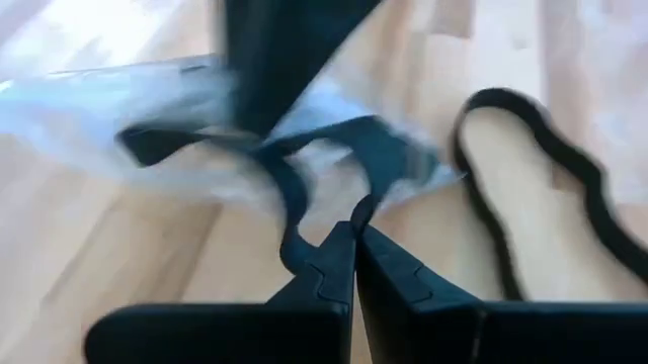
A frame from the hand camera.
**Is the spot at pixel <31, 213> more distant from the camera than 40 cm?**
no

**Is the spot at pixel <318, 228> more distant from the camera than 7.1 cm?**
yes

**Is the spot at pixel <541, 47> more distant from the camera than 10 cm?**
yes

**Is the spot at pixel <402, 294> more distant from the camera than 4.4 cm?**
yes

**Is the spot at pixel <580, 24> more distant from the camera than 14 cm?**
yes

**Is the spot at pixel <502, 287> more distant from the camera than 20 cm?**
no

